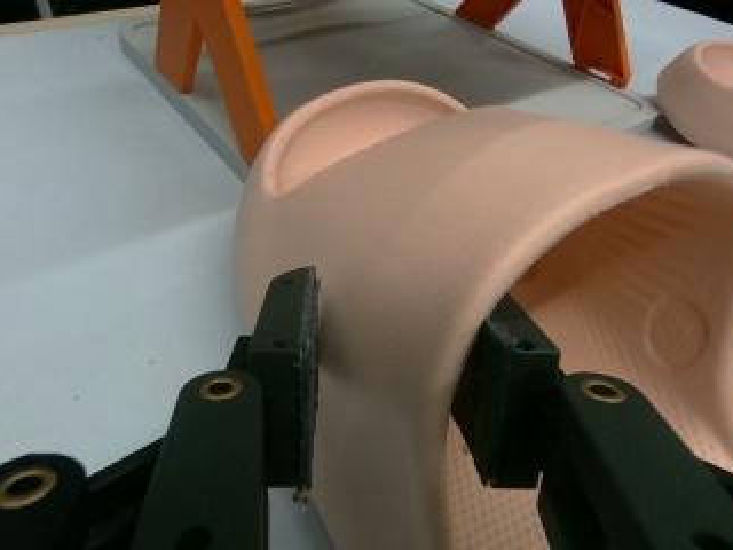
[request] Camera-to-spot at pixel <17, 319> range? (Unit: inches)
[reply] Somewhere near 6 in.
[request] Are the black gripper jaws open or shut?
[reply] They are open.
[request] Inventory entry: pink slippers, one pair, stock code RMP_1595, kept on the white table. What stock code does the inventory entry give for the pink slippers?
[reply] The stock code given is RMP_1595.
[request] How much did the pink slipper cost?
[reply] The photo doesn't show what the slipper cost, so I can't tell.
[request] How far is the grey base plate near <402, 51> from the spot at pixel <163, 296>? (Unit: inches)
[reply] That's roughly 9 in.
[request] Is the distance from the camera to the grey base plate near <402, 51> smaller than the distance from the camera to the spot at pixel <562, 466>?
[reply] No.
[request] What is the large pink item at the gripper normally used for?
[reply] It is a slipper, normally worn on the foot.
